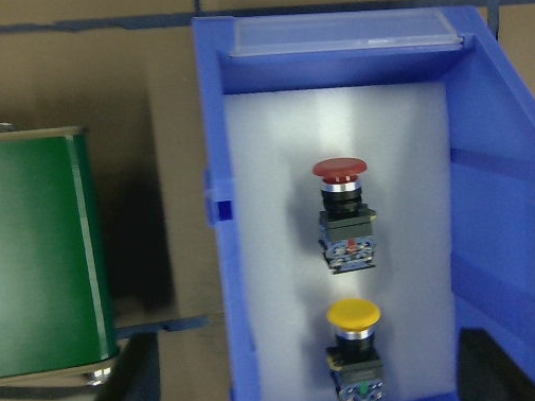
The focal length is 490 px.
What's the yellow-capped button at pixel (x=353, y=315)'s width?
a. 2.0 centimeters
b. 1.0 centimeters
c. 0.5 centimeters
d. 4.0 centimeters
d. 4.0 centimeters
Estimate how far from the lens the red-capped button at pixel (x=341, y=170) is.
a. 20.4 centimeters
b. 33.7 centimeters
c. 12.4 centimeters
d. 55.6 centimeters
b. 33.7 centimeters
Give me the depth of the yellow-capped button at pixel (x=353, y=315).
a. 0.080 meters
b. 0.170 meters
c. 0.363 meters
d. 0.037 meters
c. 0.363 meters
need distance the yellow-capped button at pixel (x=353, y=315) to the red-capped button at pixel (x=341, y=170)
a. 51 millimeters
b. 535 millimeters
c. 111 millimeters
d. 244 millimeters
c. 111 millimeters
